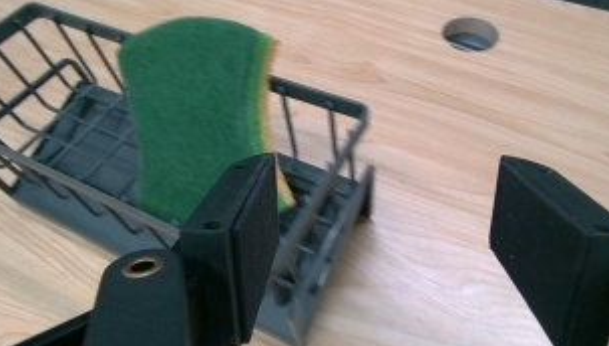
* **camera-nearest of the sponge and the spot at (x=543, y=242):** the spot at (x=543, y=242)
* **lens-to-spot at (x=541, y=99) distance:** 32.2 cm
